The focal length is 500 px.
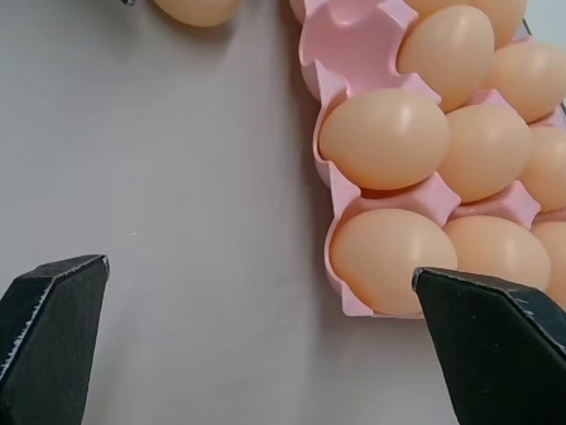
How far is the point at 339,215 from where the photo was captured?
184 mm

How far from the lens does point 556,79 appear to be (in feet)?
0.81

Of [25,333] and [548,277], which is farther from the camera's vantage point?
[548,277]

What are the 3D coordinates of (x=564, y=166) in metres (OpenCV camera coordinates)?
(0.118, -0.019, 0.225)

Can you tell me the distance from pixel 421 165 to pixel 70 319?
5.90 inches

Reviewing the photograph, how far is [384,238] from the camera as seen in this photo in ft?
0.59

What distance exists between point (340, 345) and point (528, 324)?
0.417 ft

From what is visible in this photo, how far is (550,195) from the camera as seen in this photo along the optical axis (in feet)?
0.75

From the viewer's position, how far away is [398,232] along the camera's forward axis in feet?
0.59

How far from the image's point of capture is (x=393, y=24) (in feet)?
0.76

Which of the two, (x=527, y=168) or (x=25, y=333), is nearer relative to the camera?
(x=25, y=333)

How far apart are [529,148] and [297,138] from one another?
0.310 ft

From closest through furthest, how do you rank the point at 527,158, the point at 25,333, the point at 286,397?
the point at 25,333, the point at 286,397, the point at 527,158

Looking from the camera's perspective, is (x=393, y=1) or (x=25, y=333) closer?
(x=25, y=333)

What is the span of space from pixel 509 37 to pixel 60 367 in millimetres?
272

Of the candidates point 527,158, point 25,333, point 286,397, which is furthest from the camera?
point 527,158

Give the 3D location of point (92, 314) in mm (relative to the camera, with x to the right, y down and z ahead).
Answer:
(-36, 19, 90)

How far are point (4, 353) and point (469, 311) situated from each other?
0.229ft

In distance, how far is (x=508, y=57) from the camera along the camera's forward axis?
0.25m

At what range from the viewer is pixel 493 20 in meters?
0.26

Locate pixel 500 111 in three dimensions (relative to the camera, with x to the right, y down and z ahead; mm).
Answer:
(88, -40, 215)

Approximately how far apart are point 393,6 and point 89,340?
0.20m

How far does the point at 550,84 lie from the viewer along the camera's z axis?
24.7 centimetres
